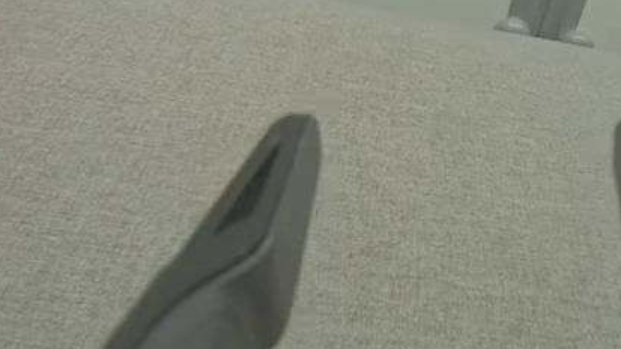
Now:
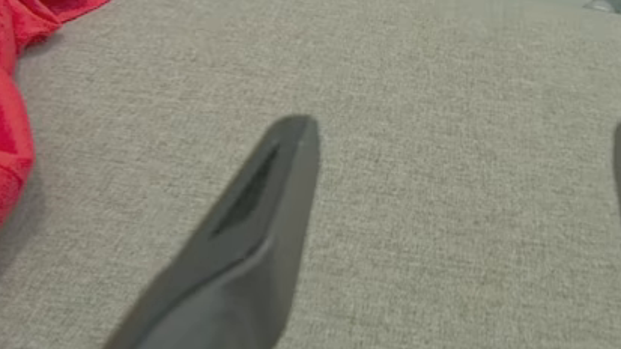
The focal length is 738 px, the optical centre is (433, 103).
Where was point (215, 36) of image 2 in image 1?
[91, 60]
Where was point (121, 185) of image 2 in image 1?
out of view
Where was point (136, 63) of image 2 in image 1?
[0, 90]
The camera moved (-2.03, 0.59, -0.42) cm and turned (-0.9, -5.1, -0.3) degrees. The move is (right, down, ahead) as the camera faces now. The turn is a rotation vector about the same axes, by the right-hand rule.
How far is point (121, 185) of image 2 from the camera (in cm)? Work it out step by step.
Same point in image 1: out of view, so can't triangulate
Estimated depth ≈ 24.5 cm
